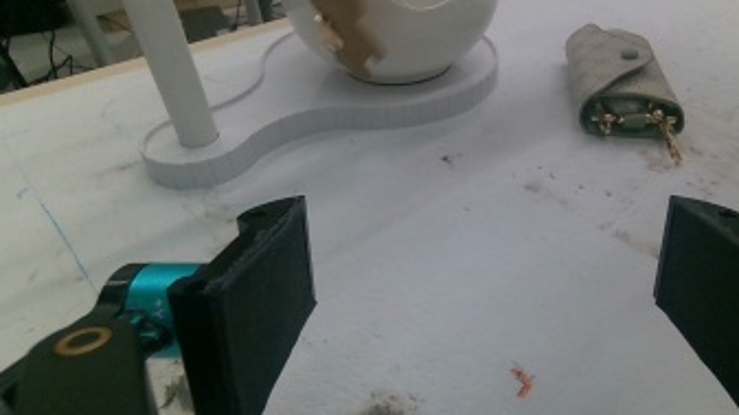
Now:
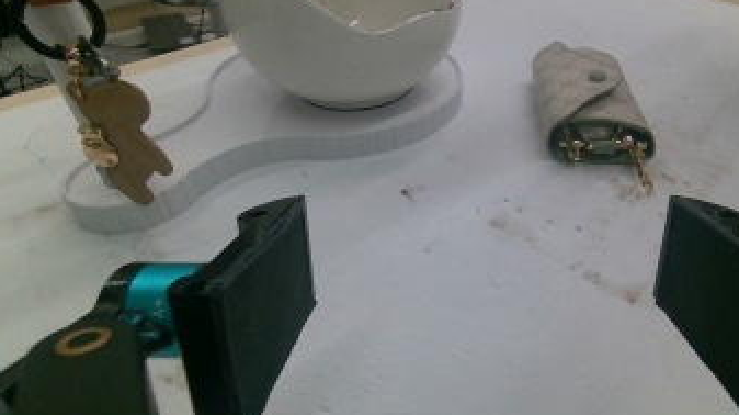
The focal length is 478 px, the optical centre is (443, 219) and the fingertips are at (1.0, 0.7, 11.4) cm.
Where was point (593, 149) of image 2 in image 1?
[623, 123]
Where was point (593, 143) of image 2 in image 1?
[623, 117]
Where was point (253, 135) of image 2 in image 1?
[304, 105]
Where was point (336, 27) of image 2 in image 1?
[386, 3]
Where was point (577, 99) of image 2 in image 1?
[609, 75]
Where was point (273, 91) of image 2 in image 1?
[322, 66]
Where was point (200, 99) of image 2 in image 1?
[254, 75]
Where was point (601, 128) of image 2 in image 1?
[632, 103]
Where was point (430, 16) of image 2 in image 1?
out of view
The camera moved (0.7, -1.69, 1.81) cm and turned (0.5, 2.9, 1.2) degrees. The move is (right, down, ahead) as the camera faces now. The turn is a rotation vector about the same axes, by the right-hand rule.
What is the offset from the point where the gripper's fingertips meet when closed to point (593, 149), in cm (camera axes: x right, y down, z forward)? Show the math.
In image 1: (623, 123)
Lens distortion: small
Corrected for the turn = (623, 123) rotated by (-0.5, -2.9, -1.2) degrees = (594, 126)
Parallax in y = 126 - 149 = -23 px
Pixels from centre = 126 - 219 = -93 px
Depth = (focal length · move down - pixels from centre · move ahead) / parallax = (478 · (-1.69) - (-93) · 1.81) / (-23) = (-807.82 - (-168.33)) / (-23) = -639.49 / (-23) = 27.8 cm
Right of the camera = (x - centre x) · depth / focal length = (593 - 443) · 27.8 / 478 = 8.7 cm
Down from the camera = (y - centre y) · depth / focal length = (149 - 219) · 27.8 / 478 = -4.1 cm
Offset = (right, down, depth) - fingertips = (8.7, -4.1, 27.8) - (1.0, 0.7, 11.4) = (7.7, -4.8, 16.4) cm
Is that point where the fingertips would close? no
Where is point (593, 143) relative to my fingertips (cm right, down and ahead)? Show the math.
In image 1: (623, 117)
Lens distortion: small
Corrected for the turn = (623, 117) rotated by (-0.5, -2.9, -1.2) degrees = (593, 120)
Parallax in y = 120 - 143 = -23 px
Pixels from centre = 120 - 219 = -99 px
Depth = (focal length · move down - pixels from centre · move ahead) / parallax = (478 · (-1.69) - (-99) · 1.81) / (-23) = (-807.82 - (-179.19)) / (-23) = -628.63 / (-23) = 27.3 cm
Right of the camera = (x - centre x) · depth / focal length = (593 - 443) · 27.3 / 478 = 8.6 cm
Down from the camera = (y - centre y) · depth / focal length = (143 - 219) · 27.3 / 478 = -4.3 cm
Offset = (right, down, depth) - fingertips = (8.6, -4.3, 27.3) - (1.0, 0.7, 11.4) = (7.6, -5.0, 15.9) cm
Is that point where the fingertips would close? no
